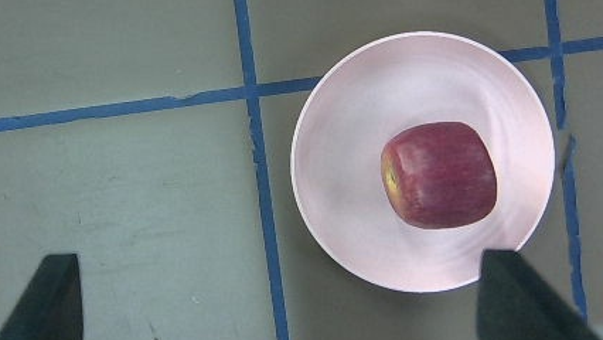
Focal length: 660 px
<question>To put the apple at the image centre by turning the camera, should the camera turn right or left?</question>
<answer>right</answer>
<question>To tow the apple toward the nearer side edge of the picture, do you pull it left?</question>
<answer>no</answer>
